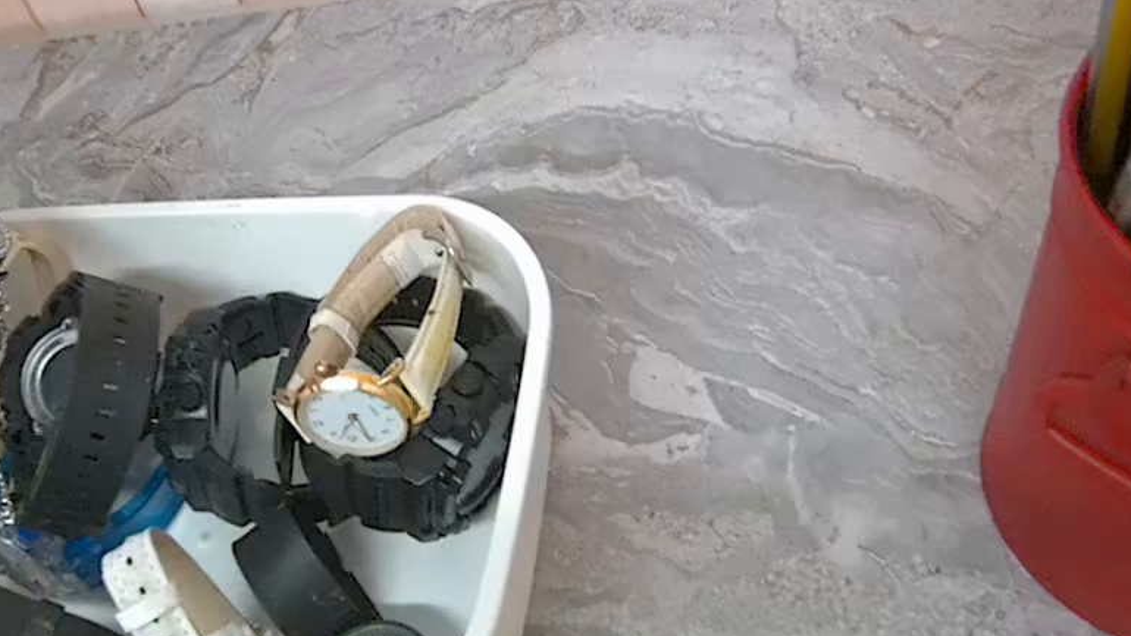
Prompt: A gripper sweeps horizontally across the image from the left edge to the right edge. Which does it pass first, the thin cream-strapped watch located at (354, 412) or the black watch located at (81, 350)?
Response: the black watch

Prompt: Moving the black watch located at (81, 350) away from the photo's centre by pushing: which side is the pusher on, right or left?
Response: right

